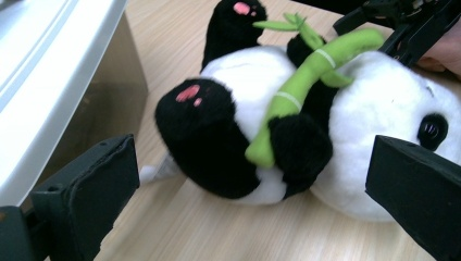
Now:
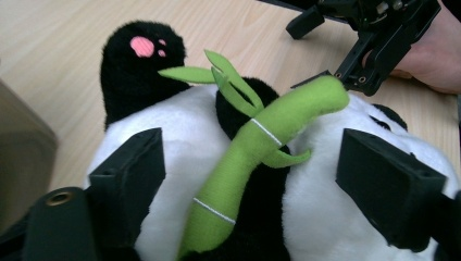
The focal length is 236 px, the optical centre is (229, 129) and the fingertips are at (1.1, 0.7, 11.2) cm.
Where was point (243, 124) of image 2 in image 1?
[309, 54]
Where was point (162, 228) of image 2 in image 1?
[251, 114]
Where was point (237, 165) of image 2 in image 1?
[305, 76]
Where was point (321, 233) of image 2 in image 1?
[355, 130]
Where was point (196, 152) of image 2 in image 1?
[275, 72]
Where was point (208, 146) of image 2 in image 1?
[283, 69]
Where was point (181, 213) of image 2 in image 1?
[264, 105]
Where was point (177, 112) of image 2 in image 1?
[261, 52]
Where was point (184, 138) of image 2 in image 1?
[265, 64]
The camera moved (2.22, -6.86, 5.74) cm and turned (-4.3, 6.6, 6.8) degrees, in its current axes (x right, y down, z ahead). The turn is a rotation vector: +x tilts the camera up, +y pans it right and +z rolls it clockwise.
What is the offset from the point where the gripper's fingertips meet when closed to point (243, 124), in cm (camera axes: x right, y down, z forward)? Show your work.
Match in image 1: (309, 54)
Lens distortion: small
With the camera's turn undone = (309, 54) rotated by (4.3, -6.6, -6.8) degrees = (271, 29)
Parallax in y = 29 - 124 = -95 px
Pixels from centre = 29 - 129 = -100 px
Depth = (focal length × move down - pixels from centre × move ahead) / parallax = (236 × (-6.86) - (-100) × 5.74) / (-95) = (-1618.96 - (-574)) / (-95) = -1044.96 / (-95) = 11.0 cm
Right of the camera = (x - centre x) × depth / focal length = (243 - 229) × 11.0 / 236 = 0.7 cm
Down from the camera = (y - centre y) × depth / focal length = (124 - 129) × 11.0 / 236 = -0.2 cm
Offset = (right, down, depth) - fingertips = (0.7, -0.2, 11.0) - (1.1, 0.7, 11.2) = (-0.4, -0.9, -0.2) cm
Between the fingers? yes
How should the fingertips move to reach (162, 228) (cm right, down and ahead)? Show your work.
Match in image 1: (251, 114)
Lens distortion: small
With the camera's turn undone = (251, 114) rotated by (4.3, -6.6, -6.8) degrees = (221, 95)
Parallax in y = 95 - 228 = -133 px
Pixels from centre = 95 - 129 = -34 px
Depth = (focal length × move down - pixels from centre × move ahead) / parallax = (236 × (-6.86) - (-34) × 5.74) / (-133) = (-1618.96 - (-195.16)) / (-133) = -1423.8 / (-133) = 10.7 cm
Right of the camera = (x - centre x) × depth / focal length = (162 - 229) × 10.7 / 236 = -3.0 cm
Down from the camera = (y - centre y) × depth / focal length = (228 - 129) × 10.7 / 236 = 4.5 cm
Offset = (right, down, depth) - fingertips = (-3.0, 4.5, 10.7) - (1.1, 0.7, 11.2) = (-4.1, 3.8, -0.5) cm
Between the fingers? no
